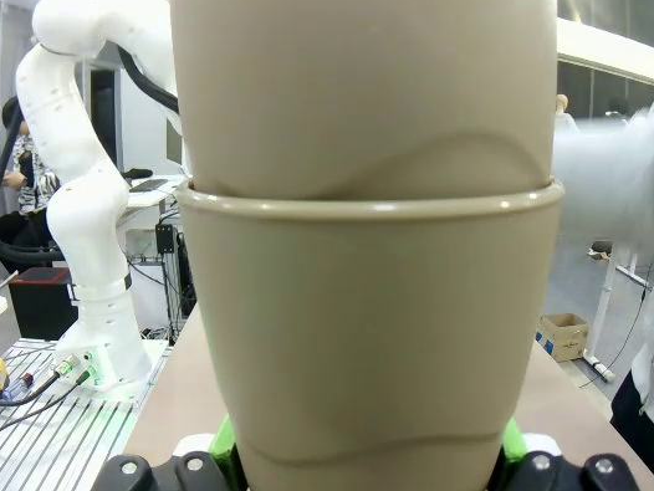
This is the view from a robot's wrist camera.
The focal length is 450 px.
Of the spot at x=261, y=484 and the spot at x=229, y=240, which sits deeper in the scene? Answer: The spot at x=261, y=484
Of the spot at x=570, y=64 and the spot at x=479, y=312, which sits deeper in the scene? Answer: The spot at x=570, y=64
Of the spot at x=8, y=369 and the spot at x=488, y=366, which sits deeper in the scene? Answer: The spot at x=8, y=369
Estimate the camera's range to the spot at x=251, y=175. I need it in cm. Answer: 6.7 centimeters
How much is the distance from the spot at x=229, y=240 to the spot at x=8, y=369 in cm? Answer: 102.2 centimeters
Judging from the image, how far is the spot at x=251, y=175 from the spot at x=488, y=366 in cm? Answer: 5.2 centimeters
